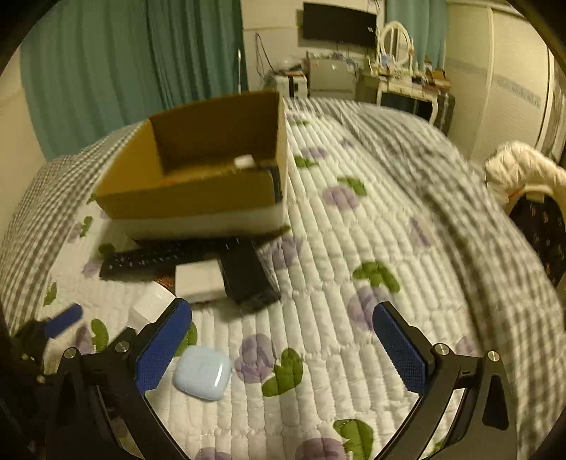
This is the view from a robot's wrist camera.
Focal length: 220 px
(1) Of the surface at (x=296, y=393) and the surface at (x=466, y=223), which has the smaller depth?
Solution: The surface at (x=296, y=393)
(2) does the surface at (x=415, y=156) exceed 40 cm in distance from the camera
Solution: Nope
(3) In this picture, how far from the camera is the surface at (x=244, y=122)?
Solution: 30.4 cm
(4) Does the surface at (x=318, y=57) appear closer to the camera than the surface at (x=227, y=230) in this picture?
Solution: Nope
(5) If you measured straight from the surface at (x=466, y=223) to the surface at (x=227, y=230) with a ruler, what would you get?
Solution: 27.2 cm
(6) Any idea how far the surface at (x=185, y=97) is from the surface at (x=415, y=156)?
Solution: 232.0 cm
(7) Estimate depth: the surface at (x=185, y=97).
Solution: 175.1 cm
